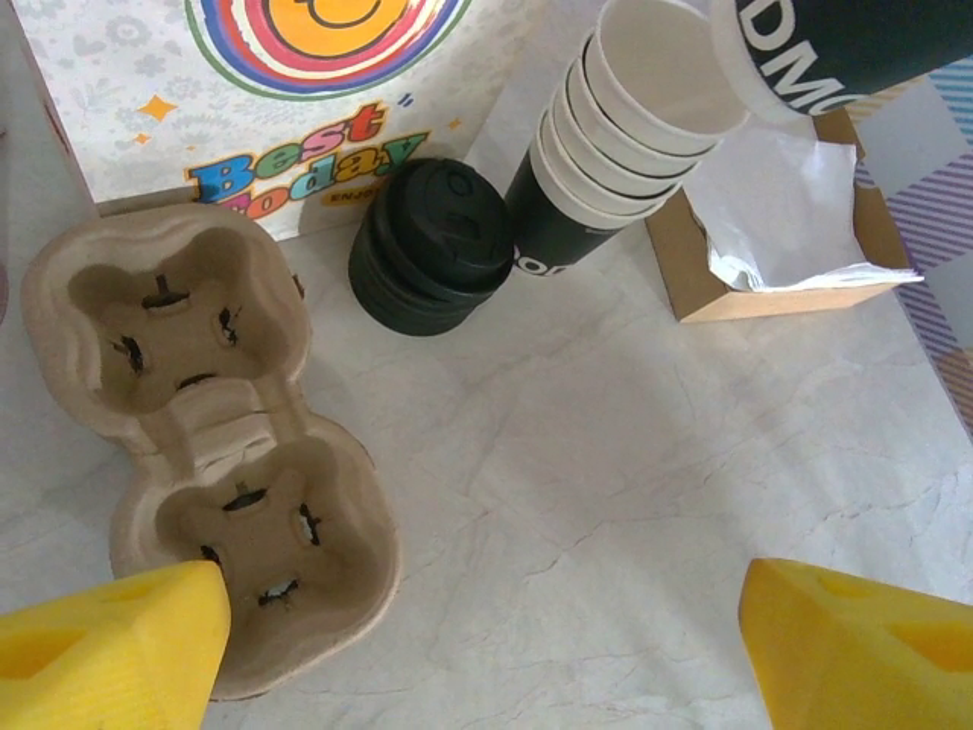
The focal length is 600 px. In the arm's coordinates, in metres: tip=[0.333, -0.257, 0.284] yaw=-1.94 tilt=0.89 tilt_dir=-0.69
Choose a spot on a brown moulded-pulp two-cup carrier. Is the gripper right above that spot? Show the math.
Brown moulded-pulp two-cup carrier: at (167, 315)
Spot straight below the gripper: (319, 599)
Gap right in the picture ~ -0.085 m
Gap up in the picture ~ 0.136 m
Picture right, in the arm's axes = (cos(yaw), sin(yaw)) = (cos(-1.94), sin(-1.94)) = (-0.361, -0.933)
Picture up, in the arm's axes = (-sin(yaw), cos(yaw)) = (0.933, -0.361)
Move = gap right * picture right + gap up * picture up = -0.085 * (-0.361, -0.933) + 0.136 * (0.933, -0.361) = (0.158, 0.030) m
New position = tip + move = (0.333, -0.257) + (0.158, 0.030) = (0.491, -0.227) m
Distance to move = sqrt(0.158**2 + 0.030**2) = 0.161 m
Lined up (within 0.02 m)? 0.161 >= 0.02, so no
